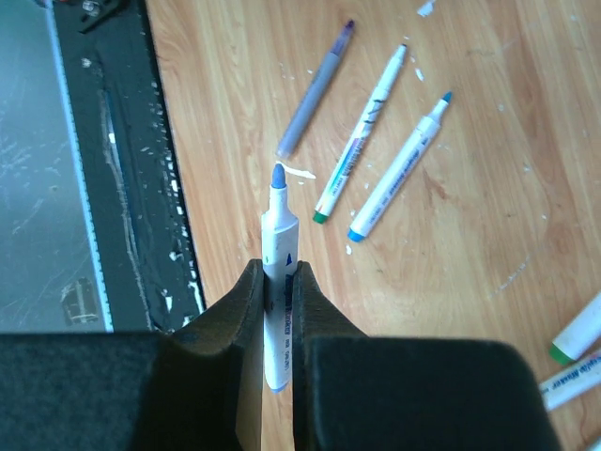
Q: Range to point (325, 386), in cm? Leave out the unit.
A: 3.1
Q: How much distance separates the camera from point (519, 242), in cm? Leave out the unit.
A: 21.5
Q: Is point (163, 205) at less than 20 centimeters from the camera? True or false?
A: false
